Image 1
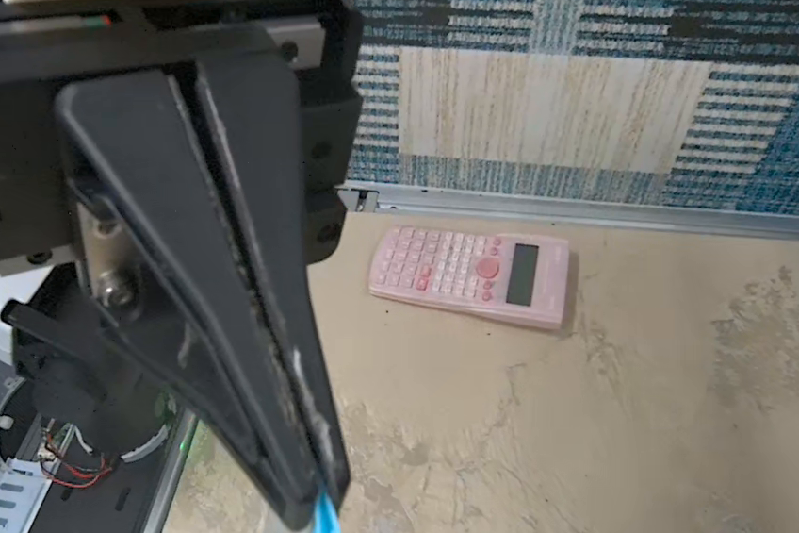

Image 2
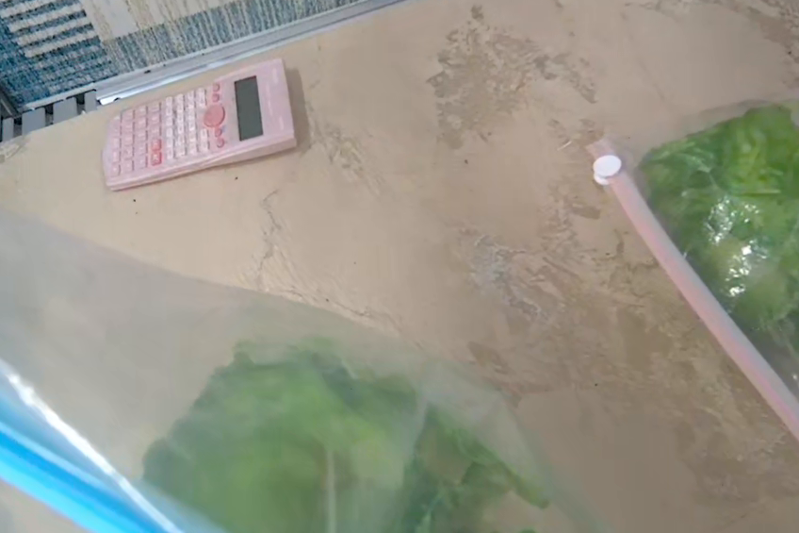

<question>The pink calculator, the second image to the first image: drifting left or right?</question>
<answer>right</answer>
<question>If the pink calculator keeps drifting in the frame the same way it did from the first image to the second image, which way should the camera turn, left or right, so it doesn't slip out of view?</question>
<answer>left</answer>
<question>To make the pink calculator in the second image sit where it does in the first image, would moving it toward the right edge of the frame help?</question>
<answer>yes</answer>
